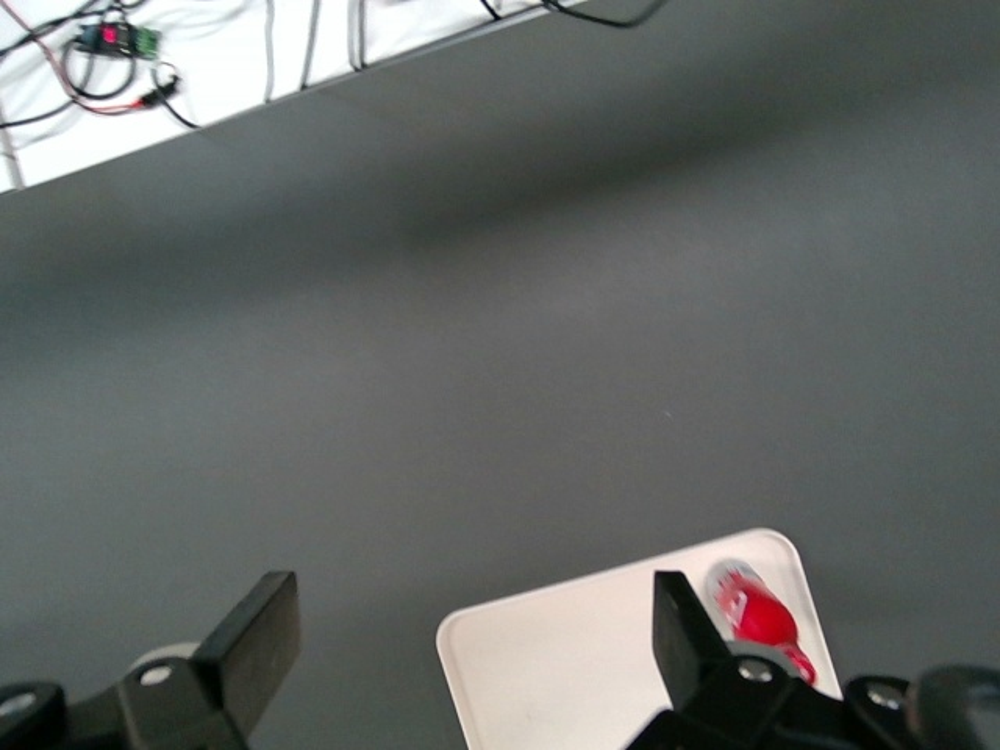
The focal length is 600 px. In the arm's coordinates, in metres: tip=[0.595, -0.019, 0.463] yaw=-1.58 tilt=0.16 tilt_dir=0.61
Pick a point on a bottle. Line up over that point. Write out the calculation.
Bottle: at (755, 613)
Where the gripper would land: (544, 427)
Offset right in the image ~ 0.181 m
Offset up in the image ~ -0.154 m
Image right, in the arm's axes = (cos(yaw), sin(yaw)) = (cos(-1.58), sin(-1.58)) = (-0.009, -1.000)
Image up, in the arm's axes = (-sin(yaw), cos(yaw)) = (1.000, -0.009)
Move = offset right * image right + offset up * image up = 0.181 * (-0.009, -1.000) + (-0.154) * (1.000, -0.009) = (-0.156, -0.180) m
Target = tip + move = (0.595, -0.019) + (-0.156, -0.180) = (0.439, -0.199) m
Distance to move = sqrt((-0.156)**2 + (-0.180)**2) = 0.238 m
Lined up before moving (within 0.02 m)? 0.238 >= 0.02, so no
